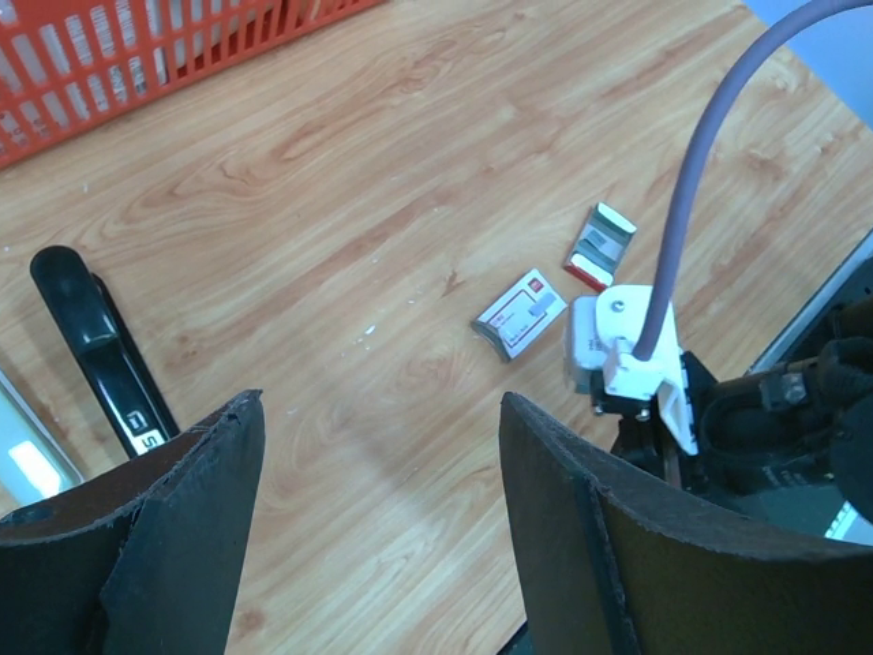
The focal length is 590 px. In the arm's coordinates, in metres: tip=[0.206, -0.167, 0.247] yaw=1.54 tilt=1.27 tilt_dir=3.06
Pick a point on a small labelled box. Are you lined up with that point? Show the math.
Small labelled box: at (525, 310)
Going straight down, the gripper lands at: (306, 497)
Error right in the image ≈ 0.152 m
Error up in the image ≈ 0.137 m
Image right, in the arm's axes = (cos(yaw), sin(yaw)) = (cos(1.54), sin(1.54)) = (0.031, 1.000)
Image up, in the arm's axes = (-sin(yaw), cos(yaw)) = (-1.000, 0.031)
Move = error right × image right + error up × image up = 0.152 × (0.031, 1.000) + 0.137 × (-1.000, 0.031) = (-0.132, 0.156) m
New position = tip + move = (0.206, -0.167) + (-0.132, 0.156) = (0.074, -0.011) m
Length of the move = √((-0.132)² + 0.156²) = 0.204 m
Lined up (within 0.02 m)? 0.204 ≥ 0.02, so no
